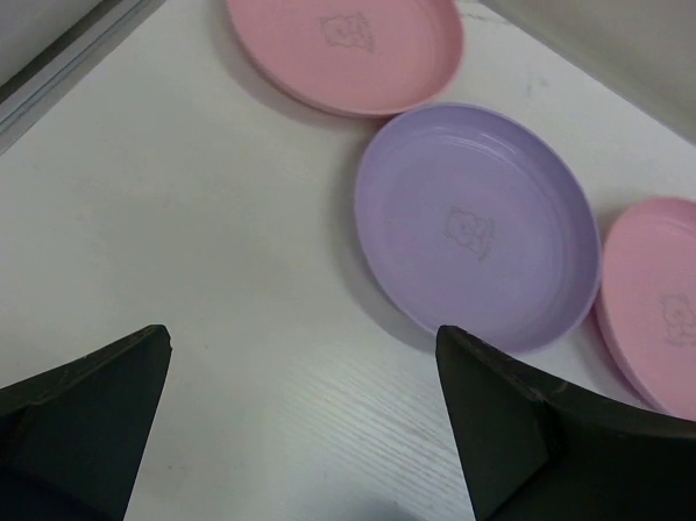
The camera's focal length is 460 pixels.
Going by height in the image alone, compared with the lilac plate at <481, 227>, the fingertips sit lower.
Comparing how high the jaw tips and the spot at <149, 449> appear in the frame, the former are higher.
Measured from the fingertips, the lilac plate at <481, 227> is 246 mm away.
